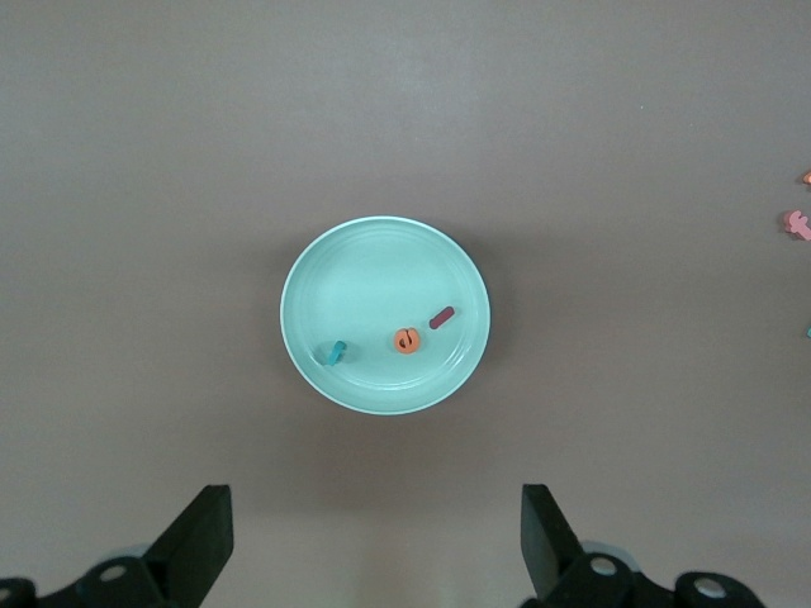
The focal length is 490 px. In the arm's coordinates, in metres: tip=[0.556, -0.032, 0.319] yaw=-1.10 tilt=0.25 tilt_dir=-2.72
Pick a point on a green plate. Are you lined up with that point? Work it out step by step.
Green plate: pixel (375, 278)
Spot straight below the gripper: (402, 263)
Gap right in the image ≈ -0.026 m
Gap up in the image ≈ -0.014 m
Image right, in the arm's axes = (cos(yaw), sin(yaw)) = (cos(-1.10), sin(-1.10)) = (0.454, -0.891)
Image up, in the arm's axes = (-sin(yaw), cos(yaw)) = (0.891, 0.454)
Move = gap right * image right + gap up * image up = -0.026 * (0.454, -0.891) + (-0.014) * (0.891, 0.454) = (-0.024, 0.017) m
Target = tip + move = (0.556, -0.032) + (-0.024, 0.017) = (0.532, -0.015) m
Length of the move = sqrt((-0.024)^2 + 0.017^2) = 0.029 m
Lined up (within 0.02 m)? 0.029 >= 0.02, so no
